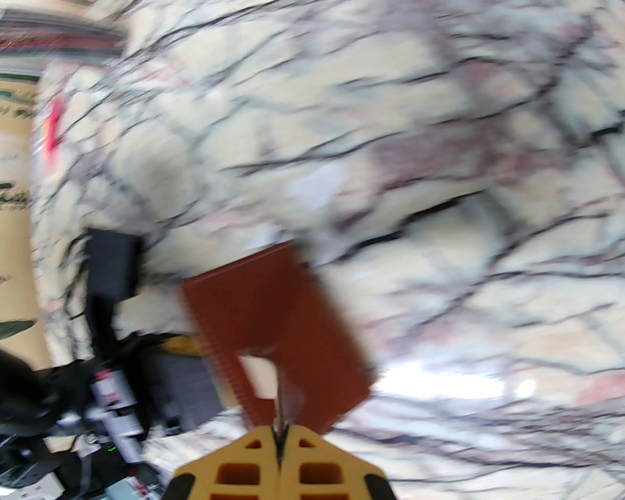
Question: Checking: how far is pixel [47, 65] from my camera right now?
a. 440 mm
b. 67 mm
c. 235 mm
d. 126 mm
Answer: a. 440 mm

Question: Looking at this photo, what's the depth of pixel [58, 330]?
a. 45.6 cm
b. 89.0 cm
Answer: a. 45.6 cm

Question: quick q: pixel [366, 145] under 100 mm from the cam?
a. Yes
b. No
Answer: b. No

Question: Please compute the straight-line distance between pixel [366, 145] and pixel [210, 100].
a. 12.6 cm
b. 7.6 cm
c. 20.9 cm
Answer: a. 12.6 cm

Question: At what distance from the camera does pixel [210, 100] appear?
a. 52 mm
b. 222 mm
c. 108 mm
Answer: b. 222 mm

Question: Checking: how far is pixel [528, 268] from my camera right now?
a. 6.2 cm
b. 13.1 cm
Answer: b. 13.1 cm

